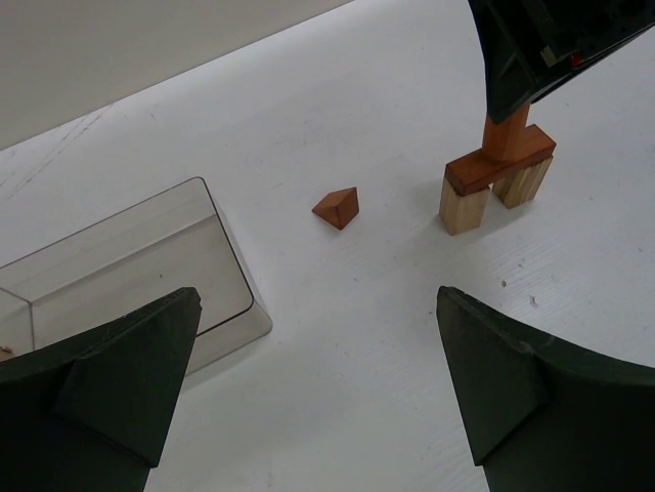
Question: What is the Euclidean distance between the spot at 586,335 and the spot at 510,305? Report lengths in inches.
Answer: Somewhere around 2.4 inches.

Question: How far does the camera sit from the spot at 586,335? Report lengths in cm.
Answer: Roughly 32.1 centimeters.

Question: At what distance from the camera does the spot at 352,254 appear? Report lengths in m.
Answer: 0.390 meters, roughly.

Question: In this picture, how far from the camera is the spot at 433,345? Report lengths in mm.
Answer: 335 millimeters or so.

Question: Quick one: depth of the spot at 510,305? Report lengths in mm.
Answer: The spot at 510,305 sits about 343 millimeters away.

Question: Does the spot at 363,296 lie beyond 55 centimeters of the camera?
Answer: no

